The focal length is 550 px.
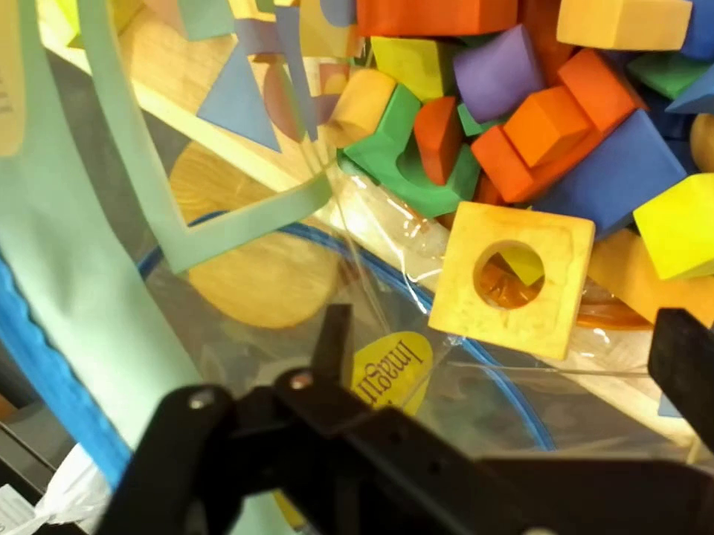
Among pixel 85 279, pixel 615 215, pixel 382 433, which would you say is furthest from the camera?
pixel 615 215

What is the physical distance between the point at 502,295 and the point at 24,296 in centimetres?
25.9

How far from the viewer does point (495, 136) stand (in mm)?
278

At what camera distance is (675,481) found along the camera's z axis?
8.5 centimetres

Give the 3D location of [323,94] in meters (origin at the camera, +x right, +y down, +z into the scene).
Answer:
(-0.018, -0.096, 0.306)

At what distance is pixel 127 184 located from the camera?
0.210 meters

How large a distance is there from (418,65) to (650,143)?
127 mm

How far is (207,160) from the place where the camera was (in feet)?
0.758

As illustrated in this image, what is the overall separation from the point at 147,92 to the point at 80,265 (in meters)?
0.070

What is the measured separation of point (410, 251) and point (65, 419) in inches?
8.61

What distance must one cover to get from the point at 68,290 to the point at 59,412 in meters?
0.042

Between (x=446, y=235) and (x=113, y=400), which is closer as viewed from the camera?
(x=113, y=400)

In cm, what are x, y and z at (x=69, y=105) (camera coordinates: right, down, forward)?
(-9.5, -5.4, 19.1)

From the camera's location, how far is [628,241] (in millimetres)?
287

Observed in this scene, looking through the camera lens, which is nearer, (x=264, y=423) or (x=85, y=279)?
(x=264, y=423)

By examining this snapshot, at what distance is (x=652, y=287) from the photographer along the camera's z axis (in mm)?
277

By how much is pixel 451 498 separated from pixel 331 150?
10.79 inches

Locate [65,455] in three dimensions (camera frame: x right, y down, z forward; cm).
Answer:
(-112.4, 72.9, 222.6)

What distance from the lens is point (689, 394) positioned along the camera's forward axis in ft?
0.433

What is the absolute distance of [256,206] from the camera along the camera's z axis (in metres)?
0.239

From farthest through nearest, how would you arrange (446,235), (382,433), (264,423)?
(446,235)
(264,423)
(382,433)

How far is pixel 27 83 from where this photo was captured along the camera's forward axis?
0.584ft

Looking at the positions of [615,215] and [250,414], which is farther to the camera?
[615,215]
